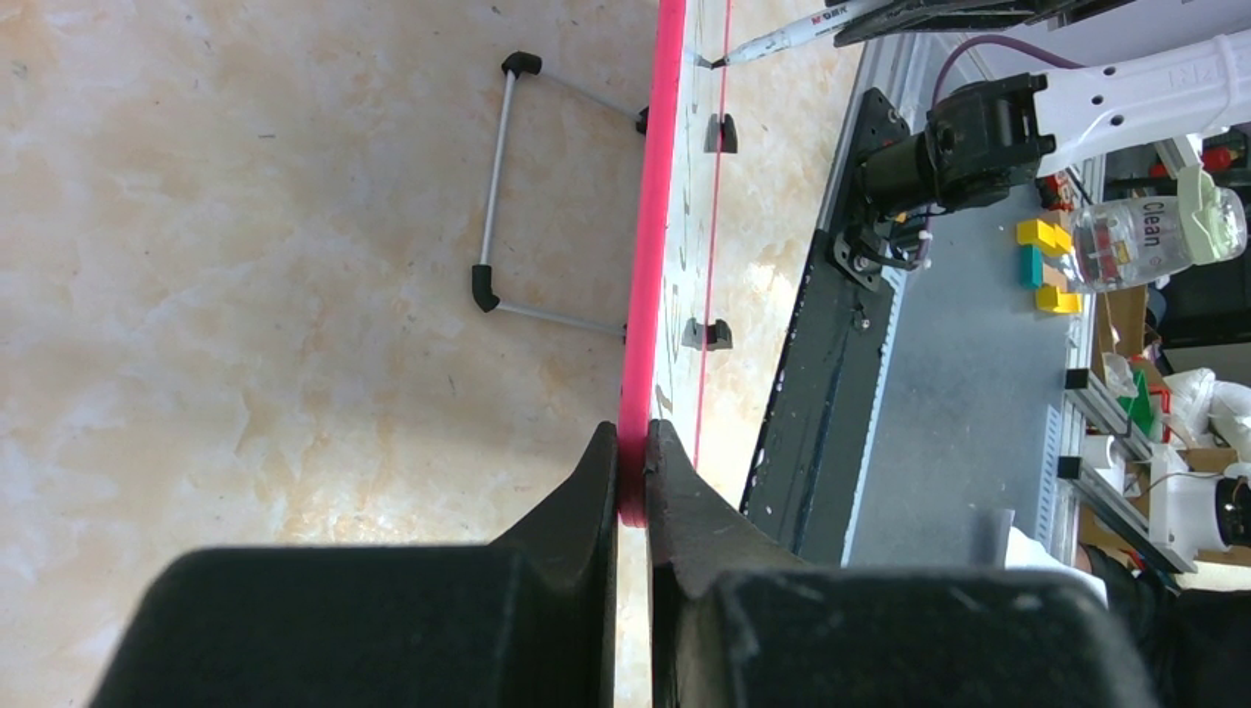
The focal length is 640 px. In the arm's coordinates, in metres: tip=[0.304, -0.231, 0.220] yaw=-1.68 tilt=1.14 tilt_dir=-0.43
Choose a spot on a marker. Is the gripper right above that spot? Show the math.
Marker: at (810, 28)
Going straight down, the gripper lands at: (398, 449)
Error right in the image ~ 0.118 m
Error up in the image ~ 0.182 m
Image right, in the arm's axes = (cos(yaw), sin(yaw)) = (cos(-1.68), sin(-1.68)) = (-0.109, -0.994)
Image up, in the arm's axes = (-sin(yaw), cos(yaw)) = (0.994, -0.109)
Move = error right * image right + error up * image up = 0.118 * (-0.109, -0.994) + 0.182 * (0.994, -0.109) = (0.168, -0.137) m
Target = tip + move = (0.304, -0.231) + (0.168, -0.137) = (0.472, -0.368) m
Distance to move = sqrt(0.168**2 + (-0.137)**2) = 0.217 m
Lined up (within 0.02 m)? 0.217 >= 0.02, so no
